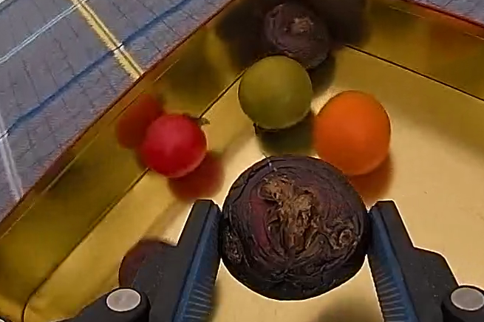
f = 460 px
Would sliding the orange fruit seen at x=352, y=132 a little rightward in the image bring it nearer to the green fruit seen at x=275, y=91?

No

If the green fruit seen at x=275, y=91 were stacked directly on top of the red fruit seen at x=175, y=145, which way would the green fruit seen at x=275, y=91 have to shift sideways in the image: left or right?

Left

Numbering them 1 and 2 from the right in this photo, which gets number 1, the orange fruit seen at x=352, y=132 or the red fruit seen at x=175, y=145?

The orange fruit

